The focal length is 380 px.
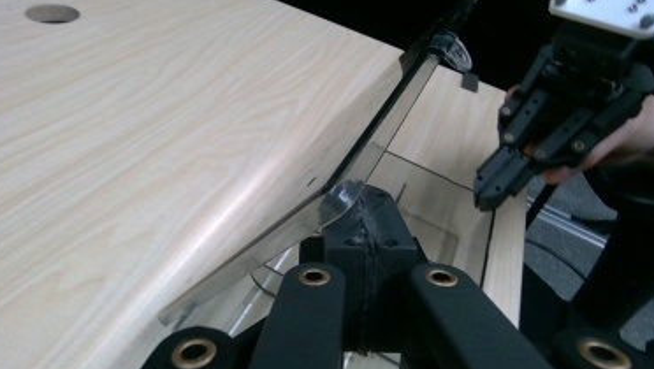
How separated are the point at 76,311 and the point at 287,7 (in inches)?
18.98

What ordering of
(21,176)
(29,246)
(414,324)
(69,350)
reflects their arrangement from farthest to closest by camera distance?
(21,176) > (29,246) > (69,350) > (414,324)

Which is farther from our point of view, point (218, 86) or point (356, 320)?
point (218, 86)

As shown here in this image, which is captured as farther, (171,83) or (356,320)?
(171,83)

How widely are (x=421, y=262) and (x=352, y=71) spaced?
15.88 inches

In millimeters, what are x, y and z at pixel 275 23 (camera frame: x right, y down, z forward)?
(-68, -211, 503)

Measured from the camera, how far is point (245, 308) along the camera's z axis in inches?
8.58

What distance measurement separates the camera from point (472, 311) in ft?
0.203

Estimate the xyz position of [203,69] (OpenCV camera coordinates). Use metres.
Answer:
(-0.126, -0.117, 0.388)

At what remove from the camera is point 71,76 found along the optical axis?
33.7 centimetres

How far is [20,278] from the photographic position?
20.2 cm

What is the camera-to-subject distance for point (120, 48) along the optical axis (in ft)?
1.264

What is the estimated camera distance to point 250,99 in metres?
0.369

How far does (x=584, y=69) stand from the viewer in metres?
0.251

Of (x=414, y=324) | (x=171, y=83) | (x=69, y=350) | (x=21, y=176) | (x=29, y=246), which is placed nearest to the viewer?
(x=414, y=324)

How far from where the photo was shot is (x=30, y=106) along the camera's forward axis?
29.9 cm

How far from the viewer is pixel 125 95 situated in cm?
33.3

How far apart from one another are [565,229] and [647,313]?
339 mm

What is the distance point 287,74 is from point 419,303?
38.1 centimetres

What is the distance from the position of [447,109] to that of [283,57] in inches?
7.76

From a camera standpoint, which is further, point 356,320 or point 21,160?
point 21,160

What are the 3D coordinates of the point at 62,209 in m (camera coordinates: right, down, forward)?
(-0.169, 0.016, 0.239)

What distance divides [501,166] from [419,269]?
0.202m
